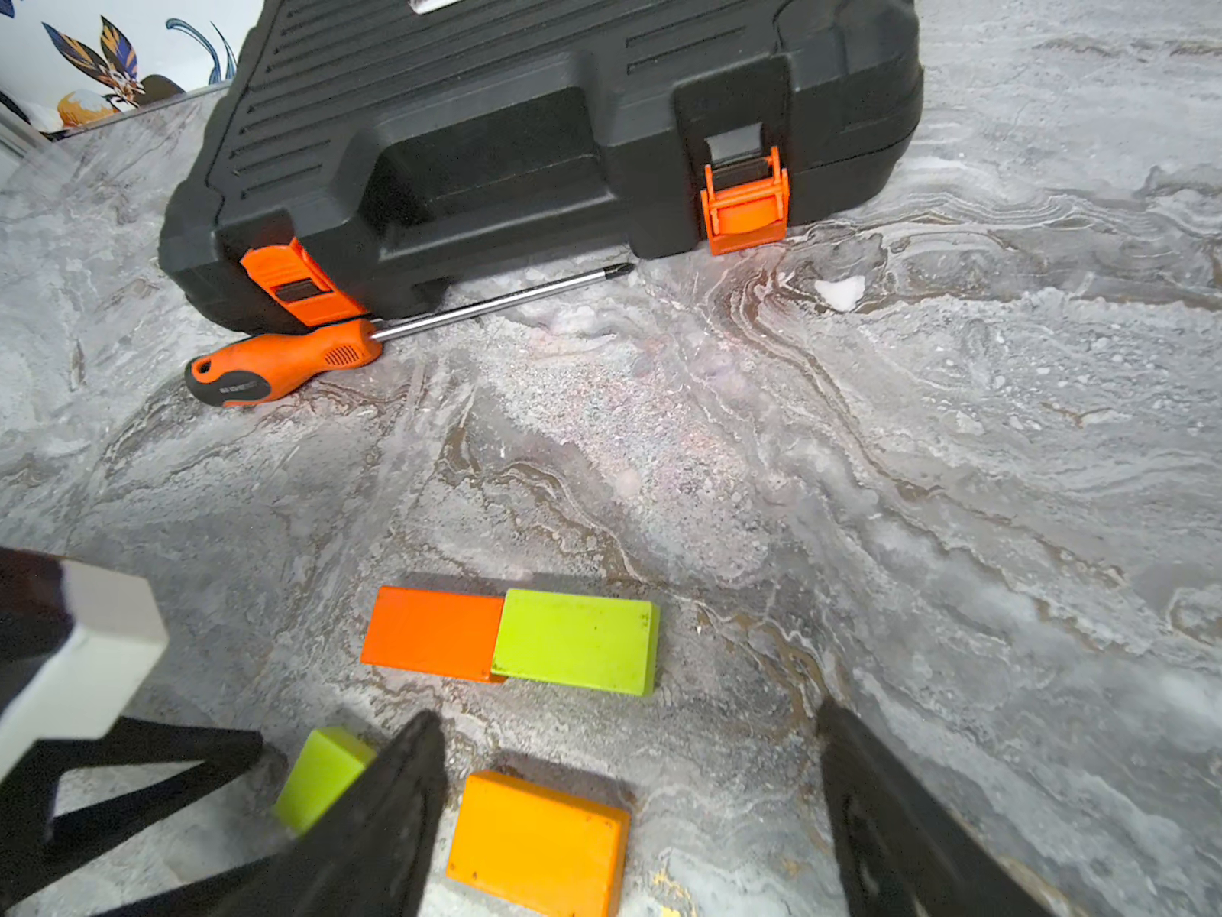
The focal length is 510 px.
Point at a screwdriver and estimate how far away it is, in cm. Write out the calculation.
Location: (263, 367)
Edges: (189, 389), (631, 263)
Size in the image = sqrt((631 - 189)**2 + (389 - 263)**2) = 460 px
Real size ~ 25.2 cm
Distance = focal length * real size / size in the image = 510 * 25.2 / 460 = 27.9 cm
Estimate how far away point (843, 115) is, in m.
0.197
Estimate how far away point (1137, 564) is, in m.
0.168
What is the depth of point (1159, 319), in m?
0.196
